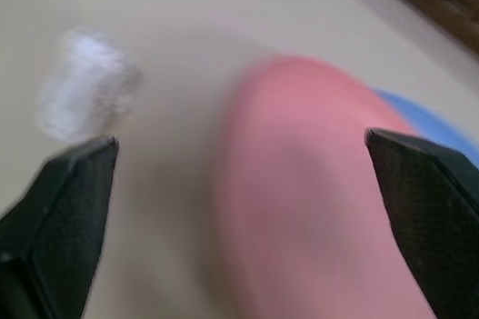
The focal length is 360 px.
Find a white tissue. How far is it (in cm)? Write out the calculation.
Location: (86, 94)
Opposite edges: (67, 142), (110, 44)
Apparent size = √((110 - 67)² + (142 - 44)²) = 107 px
Real size ≈ 5.0 cm
Depth = focal length × real size / apparent size = 360 × 5.0 / 107 = 16.8 cm
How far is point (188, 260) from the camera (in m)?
0.14
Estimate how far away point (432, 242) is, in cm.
7.1
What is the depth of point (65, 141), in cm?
16.1
